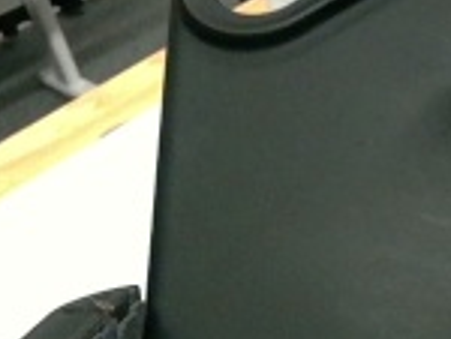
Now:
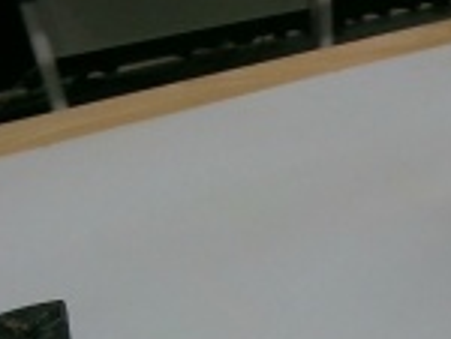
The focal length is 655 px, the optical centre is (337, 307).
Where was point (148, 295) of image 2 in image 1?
out of view
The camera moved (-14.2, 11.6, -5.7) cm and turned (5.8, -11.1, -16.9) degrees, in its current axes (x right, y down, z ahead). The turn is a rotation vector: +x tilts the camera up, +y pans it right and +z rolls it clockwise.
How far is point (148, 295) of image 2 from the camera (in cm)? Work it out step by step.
In image 1: out of view, so can't triangulate
Estimated depth ~ 27.0 cm
